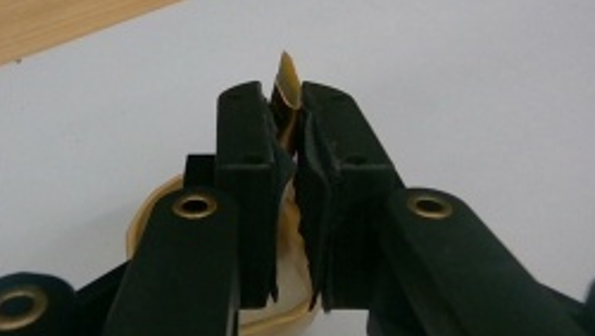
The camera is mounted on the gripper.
| estimated depth of the spot at pixel (360, 72) | 12.6 inches. |
| depth of the spot at pixel (24, 60) | 12.1 inches. |
| sensor-to-spot at pixel (229, 318) distance | 2.4 inches. |
| how much farther the spot at pixel (55, 25) is than the spot at pixel (77, 303) | 11.0 inches. |
| the spot at pixel (96, 148) camera range | 11.2 inches. |
| range to the spot at pixel (5, 70) | 11.9 inches. |
